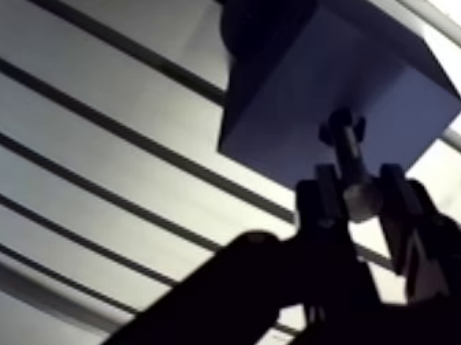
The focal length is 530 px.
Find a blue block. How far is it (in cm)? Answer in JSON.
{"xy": [327, 56], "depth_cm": 19.1}
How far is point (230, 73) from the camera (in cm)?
26.6
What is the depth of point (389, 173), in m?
0.168
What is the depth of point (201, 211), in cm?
32.4
